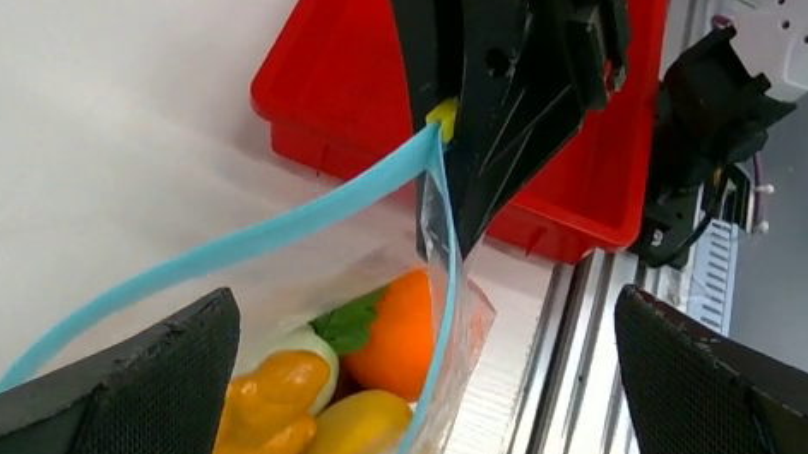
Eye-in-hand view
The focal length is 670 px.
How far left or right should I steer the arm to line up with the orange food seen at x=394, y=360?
1.6cm to the left

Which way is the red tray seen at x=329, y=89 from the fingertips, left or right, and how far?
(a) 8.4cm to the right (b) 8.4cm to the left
(b)

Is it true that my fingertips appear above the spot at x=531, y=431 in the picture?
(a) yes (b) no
(a)

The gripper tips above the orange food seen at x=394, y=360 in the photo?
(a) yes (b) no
(a)

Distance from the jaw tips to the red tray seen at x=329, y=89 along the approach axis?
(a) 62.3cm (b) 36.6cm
(b)

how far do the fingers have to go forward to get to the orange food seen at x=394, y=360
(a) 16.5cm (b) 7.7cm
(b)

